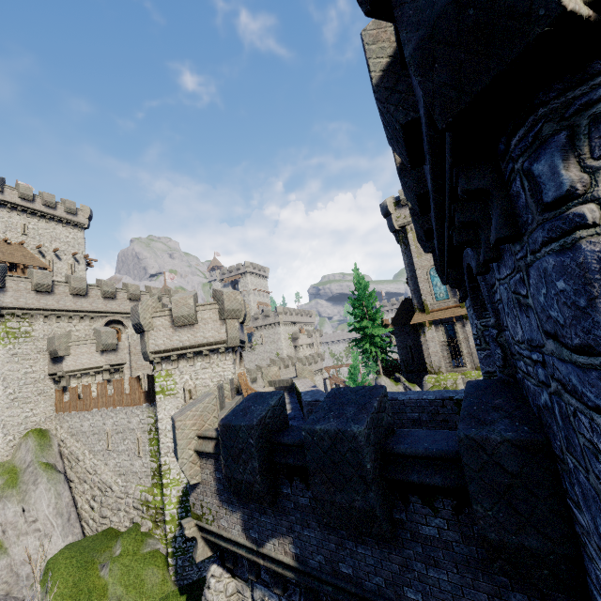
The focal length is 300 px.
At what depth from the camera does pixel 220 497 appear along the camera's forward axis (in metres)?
8.18

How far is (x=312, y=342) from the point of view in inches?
2936

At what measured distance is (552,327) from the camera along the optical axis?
8.29 feet

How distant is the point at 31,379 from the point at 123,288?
40.8 feet

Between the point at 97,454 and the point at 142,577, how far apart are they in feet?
35.6

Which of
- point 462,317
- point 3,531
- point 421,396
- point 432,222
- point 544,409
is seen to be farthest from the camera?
point 462,317

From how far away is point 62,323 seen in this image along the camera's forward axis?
94.5ft

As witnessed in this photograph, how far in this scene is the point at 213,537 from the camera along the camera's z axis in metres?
8.50

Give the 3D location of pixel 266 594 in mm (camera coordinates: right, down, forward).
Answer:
(-907, 7788, 7949)

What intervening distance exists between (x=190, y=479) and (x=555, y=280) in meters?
9.72

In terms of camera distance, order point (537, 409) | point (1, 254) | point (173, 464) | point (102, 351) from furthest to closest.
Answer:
point (1, 254)
point (102, 351)
point (173, 464)
point (537, 409)

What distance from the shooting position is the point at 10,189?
3719 cm

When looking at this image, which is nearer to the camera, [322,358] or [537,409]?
[537,409]

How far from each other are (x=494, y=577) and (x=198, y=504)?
7627mm

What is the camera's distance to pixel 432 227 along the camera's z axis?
8703 millimetres

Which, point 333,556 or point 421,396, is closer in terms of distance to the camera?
point 333,556

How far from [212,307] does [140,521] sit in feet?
51.5

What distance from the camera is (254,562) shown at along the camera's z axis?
805cm

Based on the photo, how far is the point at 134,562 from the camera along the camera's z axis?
17.2 m

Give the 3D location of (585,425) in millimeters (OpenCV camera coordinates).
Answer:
(2208, 971, 2328)

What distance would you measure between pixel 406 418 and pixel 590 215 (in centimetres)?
841

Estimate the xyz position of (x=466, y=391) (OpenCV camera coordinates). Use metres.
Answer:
(2.67, 1.46, 4.84)

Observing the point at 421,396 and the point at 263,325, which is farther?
the point at 263,325
